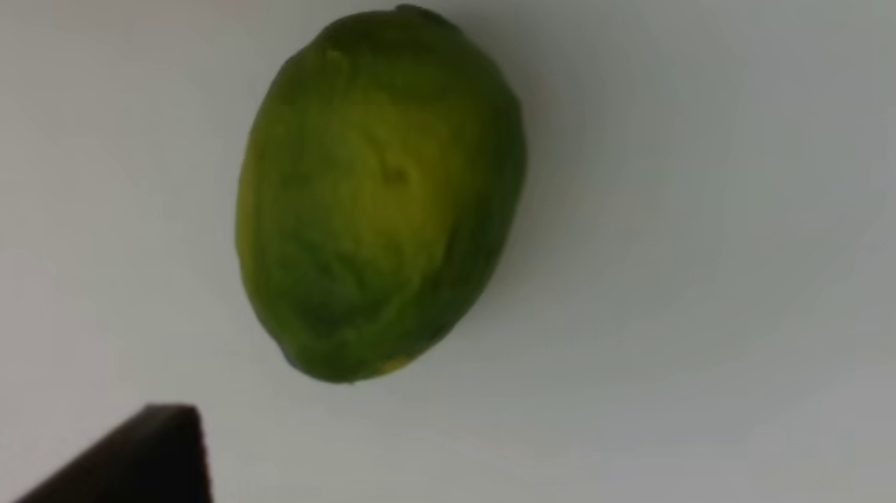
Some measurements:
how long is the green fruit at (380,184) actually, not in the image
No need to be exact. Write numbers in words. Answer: Three inches
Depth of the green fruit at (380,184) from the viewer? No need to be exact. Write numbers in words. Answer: Eight inches
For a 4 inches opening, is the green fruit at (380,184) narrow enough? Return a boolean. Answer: True
